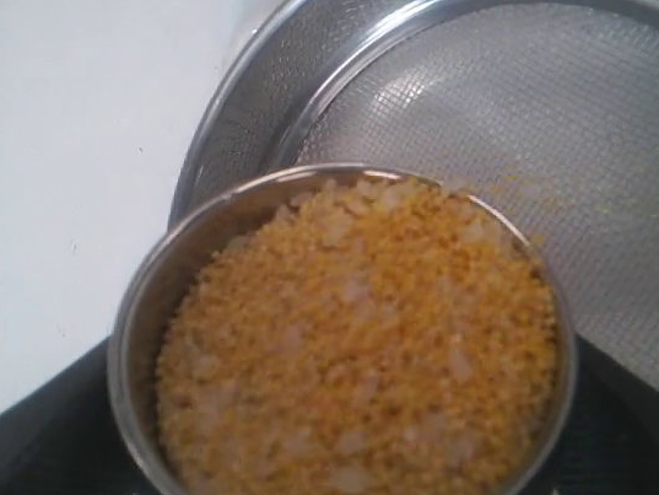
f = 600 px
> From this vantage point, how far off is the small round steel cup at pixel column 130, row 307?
100 mm.
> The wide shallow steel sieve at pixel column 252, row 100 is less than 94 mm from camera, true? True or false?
False.
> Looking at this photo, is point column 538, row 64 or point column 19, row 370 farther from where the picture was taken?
Point column 19, row 370.
